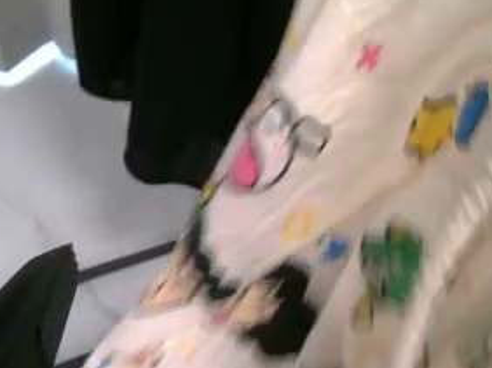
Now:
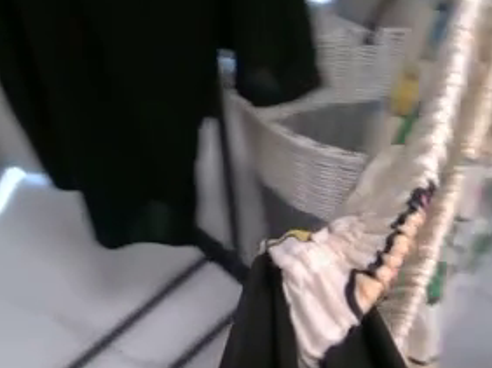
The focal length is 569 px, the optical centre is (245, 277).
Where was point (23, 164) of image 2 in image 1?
[63, 46]
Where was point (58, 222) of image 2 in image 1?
[74, 121]
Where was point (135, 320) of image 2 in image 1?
[123, 263]
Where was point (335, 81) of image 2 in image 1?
hidden
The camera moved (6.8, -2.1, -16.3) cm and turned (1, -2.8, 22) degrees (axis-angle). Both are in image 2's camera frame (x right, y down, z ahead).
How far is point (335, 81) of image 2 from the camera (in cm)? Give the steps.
In image 1: hidden, so can't triangulate
Depth ≈ 96.7 cm
